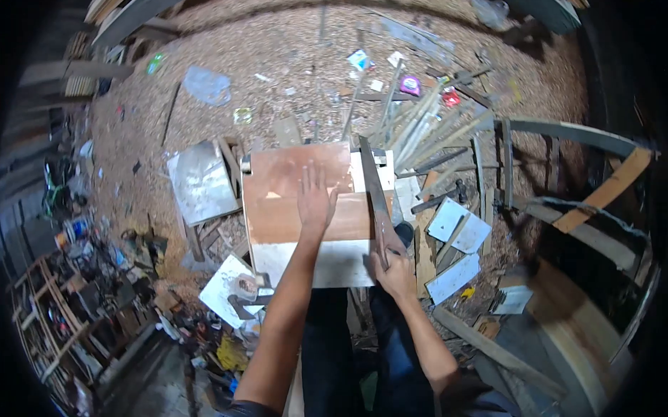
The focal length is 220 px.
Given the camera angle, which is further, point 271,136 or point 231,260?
point 271,136

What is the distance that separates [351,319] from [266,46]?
1.453 meters

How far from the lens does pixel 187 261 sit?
109.0 centimetres

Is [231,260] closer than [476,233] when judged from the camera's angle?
Yes

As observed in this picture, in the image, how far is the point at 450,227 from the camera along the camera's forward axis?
0.882m

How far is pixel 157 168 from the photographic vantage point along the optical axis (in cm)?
101.8

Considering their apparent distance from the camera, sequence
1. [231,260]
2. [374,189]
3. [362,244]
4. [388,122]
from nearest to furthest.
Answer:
[374,189] → [362,244] → [231,260] → [388,122]

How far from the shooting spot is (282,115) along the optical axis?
864 millimetres

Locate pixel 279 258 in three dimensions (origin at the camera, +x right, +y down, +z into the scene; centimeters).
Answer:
(-15.2, 14.0, 58.9)

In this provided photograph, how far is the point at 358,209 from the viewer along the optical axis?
1.858 feet

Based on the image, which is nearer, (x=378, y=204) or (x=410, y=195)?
(x=378, y=204)

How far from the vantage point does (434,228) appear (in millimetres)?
890

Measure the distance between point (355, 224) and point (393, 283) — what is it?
0.640 feet

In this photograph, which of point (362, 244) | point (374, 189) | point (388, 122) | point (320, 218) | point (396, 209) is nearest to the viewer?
point (320, 218)

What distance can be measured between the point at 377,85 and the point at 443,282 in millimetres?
968

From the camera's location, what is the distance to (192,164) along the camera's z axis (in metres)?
0.768

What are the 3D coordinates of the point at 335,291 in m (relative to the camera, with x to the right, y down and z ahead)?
(0.008, 0.311, 0.784)

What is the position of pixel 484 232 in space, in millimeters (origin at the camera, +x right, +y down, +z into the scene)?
(768, 120, 925)

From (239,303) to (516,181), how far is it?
4.593ft

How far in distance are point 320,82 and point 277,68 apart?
7.99 inches

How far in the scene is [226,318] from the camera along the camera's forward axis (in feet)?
2.556

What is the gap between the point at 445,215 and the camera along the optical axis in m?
0.866

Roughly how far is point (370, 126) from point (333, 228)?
49.1cm
